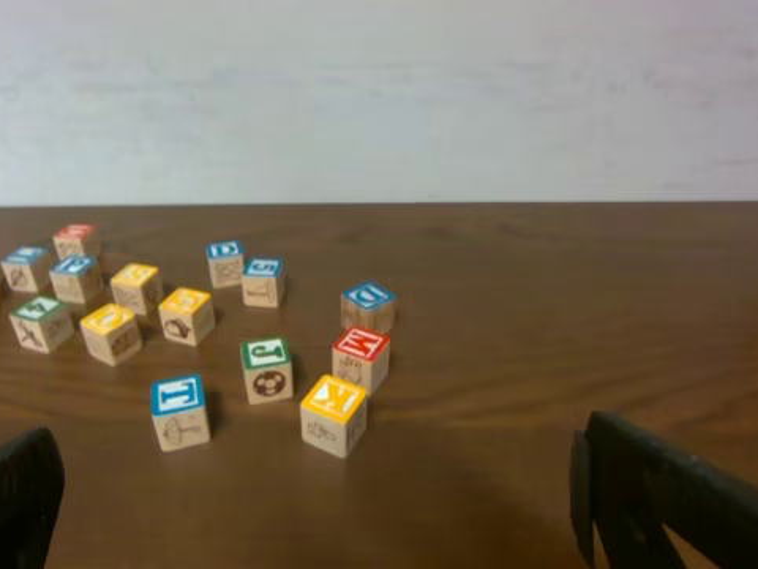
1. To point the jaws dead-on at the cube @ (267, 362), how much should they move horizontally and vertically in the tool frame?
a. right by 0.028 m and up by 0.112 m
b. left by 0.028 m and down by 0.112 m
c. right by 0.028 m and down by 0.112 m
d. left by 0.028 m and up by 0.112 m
b
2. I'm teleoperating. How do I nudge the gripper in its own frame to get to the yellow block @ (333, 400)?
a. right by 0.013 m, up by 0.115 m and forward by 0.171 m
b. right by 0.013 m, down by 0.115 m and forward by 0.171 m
b
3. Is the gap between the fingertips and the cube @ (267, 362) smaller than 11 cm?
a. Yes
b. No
b
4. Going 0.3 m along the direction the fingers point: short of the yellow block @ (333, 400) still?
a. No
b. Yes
a
